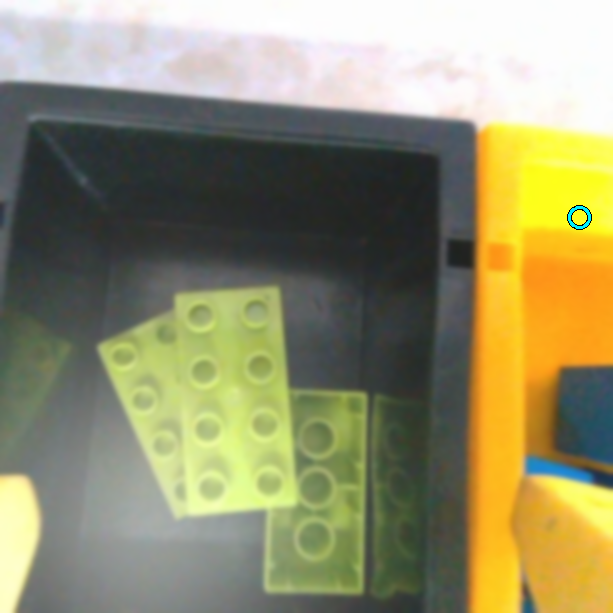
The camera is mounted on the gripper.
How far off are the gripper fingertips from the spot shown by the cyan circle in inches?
5.2
